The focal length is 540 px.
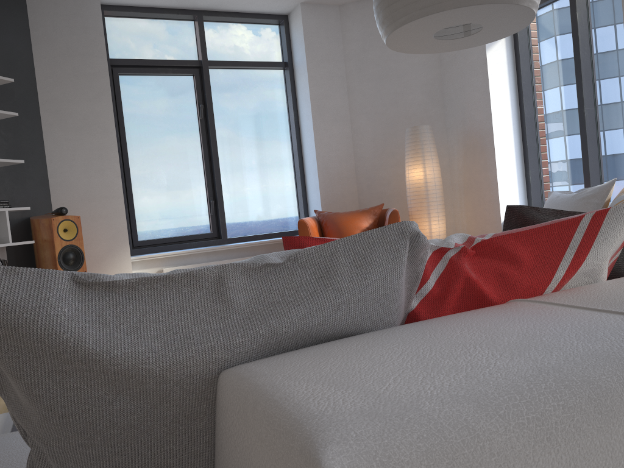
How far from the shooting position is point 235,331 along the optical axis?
22.0 inches

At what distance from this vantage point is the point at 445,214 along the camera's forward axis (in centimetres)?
555

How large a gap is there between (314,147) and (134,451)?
5.23 metres

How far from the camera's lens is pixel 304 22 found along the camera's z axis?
18.4ft

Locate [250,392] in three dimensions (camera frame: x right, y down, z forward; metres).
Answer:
(-0.05, 0.13, 0.45)

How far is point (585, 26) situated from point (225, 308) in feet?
15.8

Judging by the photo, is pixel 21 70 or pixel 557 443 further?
pixel 21 70

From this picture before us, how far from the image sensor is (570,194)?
9.88ft

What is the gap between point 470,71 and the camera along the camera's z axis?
5076 mm

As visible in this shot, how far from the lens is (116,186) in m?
4.84

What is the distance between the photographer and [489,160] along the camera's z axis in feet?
16.3

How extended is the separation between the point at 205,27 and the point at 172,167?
1512mm

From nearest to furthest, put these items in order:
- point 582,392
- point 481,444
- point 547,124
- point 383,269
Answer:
point 481,444 → point 582,392 → point 383,269 → point 547,124

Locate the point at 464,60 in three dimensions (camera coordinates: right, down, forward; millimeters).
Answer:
(1447, -1650, 5124)

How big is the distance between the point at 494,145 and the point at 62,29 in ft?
12.9

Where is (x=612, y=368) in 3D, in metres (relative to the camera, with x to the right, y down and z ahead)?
(0.24, 0.11, 0.43)

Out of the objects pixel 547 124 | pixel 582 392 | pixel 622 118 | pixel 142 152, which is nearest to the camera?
pixel 582 392

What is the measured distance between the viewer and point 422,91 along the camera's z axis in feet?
18.1

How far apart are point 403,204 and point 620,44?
2369 millimetres

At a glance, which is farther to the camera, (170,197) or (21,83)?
(170,197)

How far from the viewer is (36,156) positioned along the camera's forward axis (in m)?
4.52

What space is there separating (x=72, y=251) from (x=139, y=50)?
2.27 m

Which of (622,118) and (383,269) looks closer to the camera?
(383,269)
